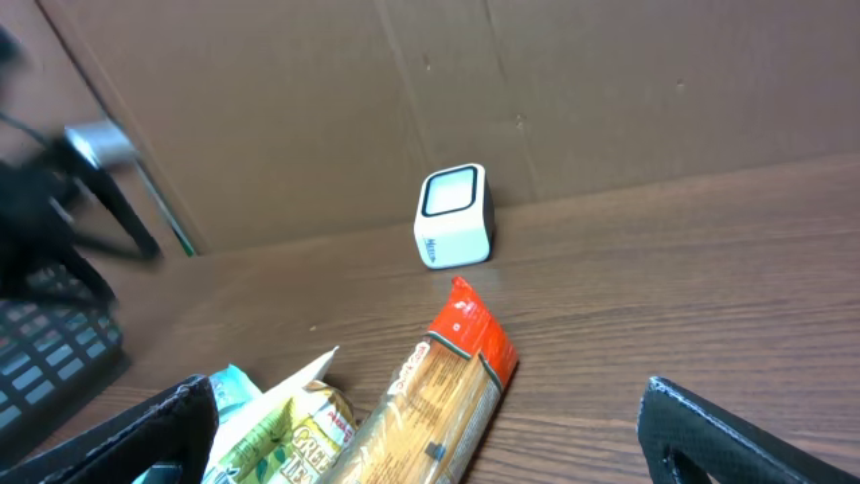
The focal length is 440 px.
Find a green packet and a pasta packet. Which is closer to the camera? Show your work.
Green packet: at (282, 438), depth: about 31.3 cm
Pasta packet: at (419, 434), depth: about 27.2 cm
Compare the depths: 27.2 < 31.3
Closer: pasta packet
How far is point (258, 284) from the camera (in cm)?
72.1
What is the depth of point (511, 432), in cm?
30.5
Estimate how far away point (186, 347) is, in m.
0.600
